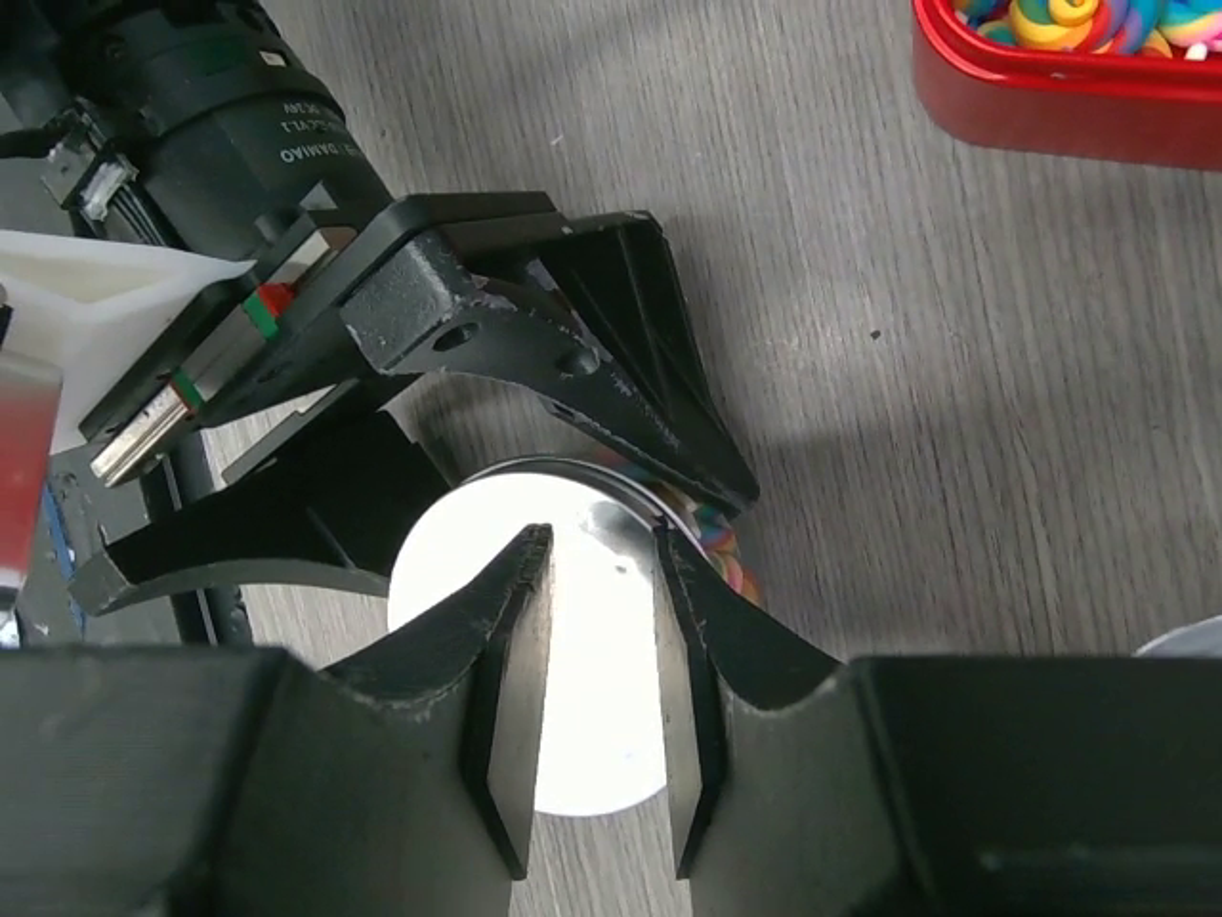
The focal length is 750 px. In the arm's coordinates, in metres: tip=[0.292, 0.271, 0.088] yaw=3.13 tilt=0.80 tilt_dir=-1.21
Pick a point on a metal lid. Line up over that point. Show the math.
Metal lid: pixel (600, 755)
Spot straight below the gripper: (609, 541)
Offset right in the image ≈ -0.002 m
Offset up in the image ≈ -0.048 m
Image right, in the arm's axes = (cos(yaw), sin(yaw)) = (cos(3.13), sin(3.13)) = (-1.000, 0.012)
Image up, in the arm's axes = (-sin(yaw), cos(yaw)) = (-0.012, -1.000)
Move = offset right · image right + offset up · image up = -0.002 · (-1.000, 0.012) + (-0.048) · (-0.012, -1.000) = (0.003, 0.048) m
Target = tip + move = (0.292, 0.271) + (0.003, 0.048) = (0.295, 0.319) m
Length of the move = √(0.003² + 0.048²) = 0.048 m
Lined up before the move (within 0.02 m)? 0.048 ≥ 0.02, so no
